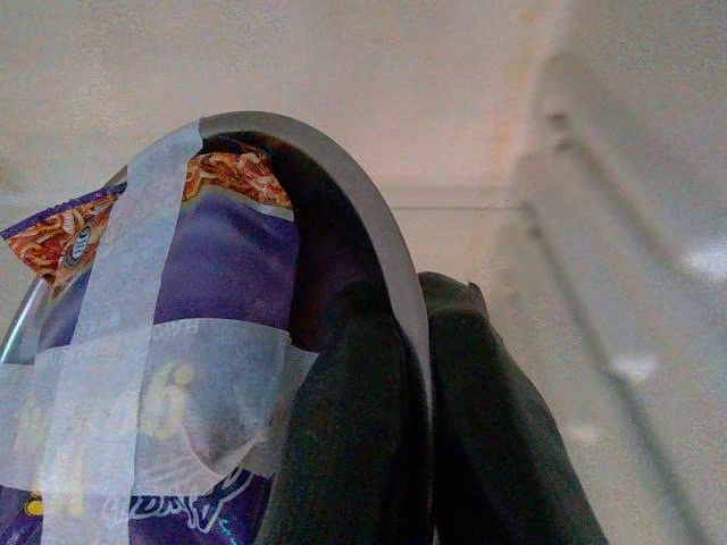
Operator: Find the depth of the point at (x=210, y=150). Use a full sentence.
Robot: The camera sees the point at (x=210, y=150) at a depth of 12.8 centimetres.
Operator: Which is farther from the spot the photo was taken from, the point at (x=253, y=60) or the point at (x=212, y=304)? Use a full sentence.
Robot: Comparing the point at (x=253, y=60) with the point at (x=212, y=304), the object at greater depth is the point at (x=253, y=60).
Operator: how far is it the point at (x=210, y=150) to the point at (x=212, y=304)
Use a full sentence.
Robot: The real-world distance between the point at (x=210, y=150) and the point at (x=212, y=304) is approximately 5.3 centimetres.
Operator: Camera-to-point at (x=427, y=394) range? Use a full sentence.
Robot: Seen from the camera, the point at (x=427, y=394) lies at a depth of 6.7 centimetres.
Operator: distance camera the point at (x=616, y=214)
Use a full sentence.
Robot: The point at (x=616, y=214) appears at a camera distance of 19.7 centimetres.
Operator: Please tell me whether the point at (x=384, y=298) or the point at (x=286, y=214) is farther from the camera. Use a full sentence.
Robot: Looking at the point at (x=384, y=298) and the point at (x=286, y=214), the one further back is the point at (x=286, y=214).
